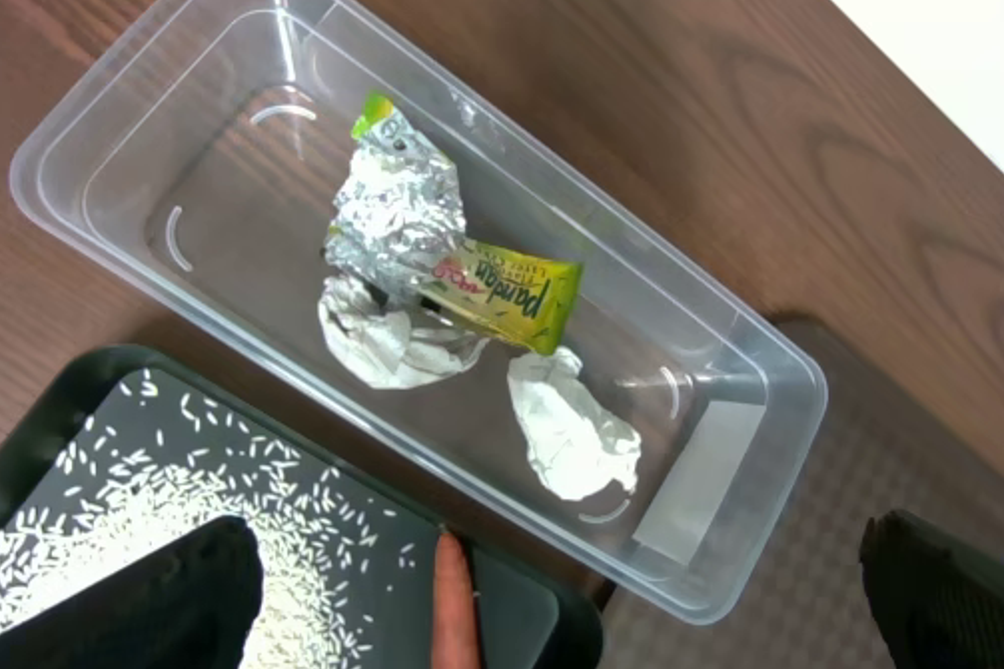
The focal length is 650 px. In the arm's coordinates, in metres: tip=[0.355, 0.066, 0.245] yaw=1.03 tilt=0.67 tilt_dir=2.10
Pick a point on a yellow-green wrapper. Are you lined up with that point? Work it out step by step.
Yellow-green wrapper: at (509, 290)
Going straight down, the gripper lands at: (383, 443)
Offset right in the picture: about 0.058 m
Offset up in the picture: about 0.074 m
Picture right, in the arm's axes = (cos(yaw), sin(yaw)) = (cos(1.03), sin(1.03)) = (0.515, 0.857)
Picture up, in the arm's axes = (-sin(yaw), cos(yaw)) = (-0.857, 0.515)
Move = offset right * picture right + offset up * picture up = 0.058 * (0.515, 0.857) + 0.074 * (-0.857, 0.515) = (-0.034, 0.088) m
Target = tip + move = (0.355, 0.066) + (-0.034, 0.088) = (0.321, 0.154) m
Length of the move = sqrt((-0.034)^2 + 0.088^2) = 0.094 m
Lined up (within 0.02 m)? 0.094 >= 0.02, so no
